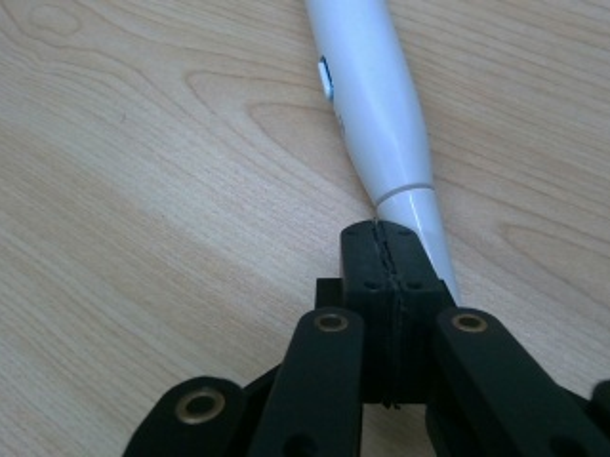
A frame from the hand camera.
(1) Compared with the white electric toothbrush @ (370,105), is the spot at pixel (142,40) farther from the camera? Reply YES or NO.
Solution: YES
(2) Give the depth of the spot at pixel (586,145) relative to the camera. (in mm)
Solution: 118 mm
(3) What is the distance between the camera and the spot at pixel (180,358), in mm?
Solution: 119 mm
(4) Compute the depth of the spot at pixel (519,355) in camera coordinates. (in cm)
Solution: 5.9 cm
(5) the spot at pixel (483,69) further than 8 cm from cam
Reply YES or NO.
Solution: YES
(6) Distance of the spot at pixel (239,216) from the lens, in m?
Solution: 0.130 m
